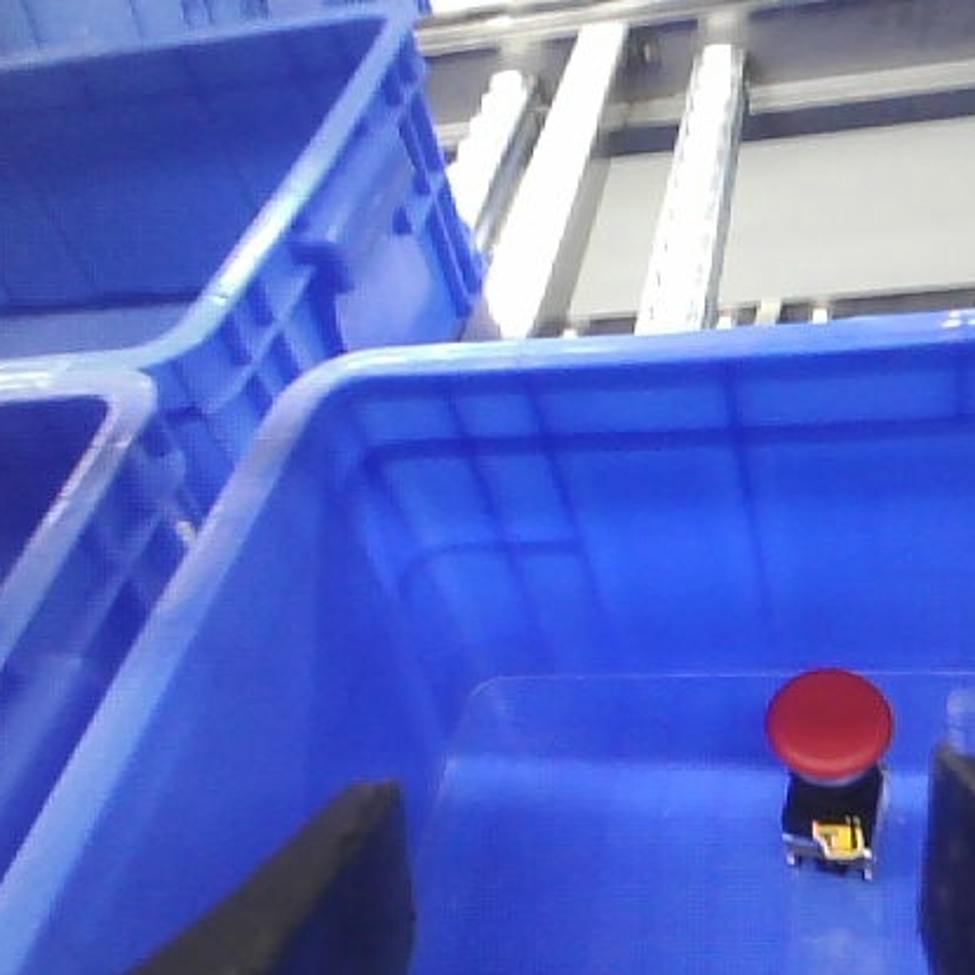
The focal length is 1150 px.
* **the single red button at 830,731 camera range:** 35cm
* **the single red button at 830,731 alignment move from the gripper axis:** 5cm to the right and 11cm down
